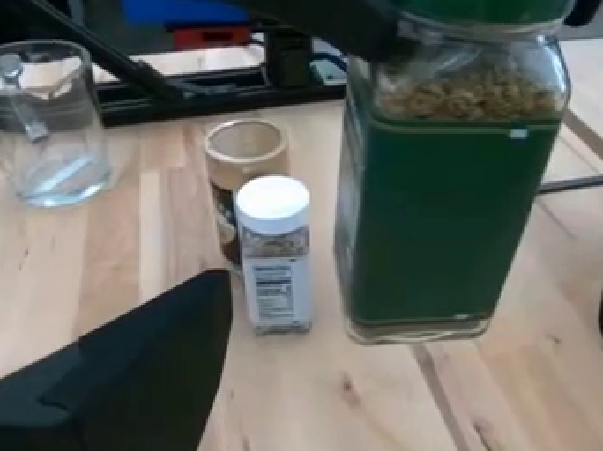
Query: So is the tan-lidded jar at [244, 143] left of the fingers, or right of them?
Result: Left.
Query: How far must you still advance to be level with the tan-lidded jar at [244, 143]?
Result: About 30.3 cm.
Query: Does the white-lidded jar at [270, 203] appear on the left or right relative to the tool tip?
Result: Left.
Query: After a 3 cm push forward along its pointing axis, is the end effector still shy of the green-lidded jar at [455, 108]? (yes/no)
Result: No.
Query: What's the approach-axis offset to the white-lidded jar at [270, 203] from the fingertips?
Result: About 23.0 cm.
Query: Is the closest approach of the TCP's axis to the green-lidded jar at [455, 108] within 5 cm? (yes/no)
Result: Yes.
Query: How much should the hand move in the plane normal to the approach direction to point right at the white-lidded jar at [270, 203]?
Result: 6.9 cm left, then 6.7 cm down.
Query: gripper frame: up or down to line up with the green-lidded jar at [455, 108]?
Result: Up.
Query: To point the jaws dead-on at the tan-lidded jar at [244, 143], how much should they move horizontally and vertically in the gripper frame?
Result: 9.9 cm left, then 4.9 cm down.
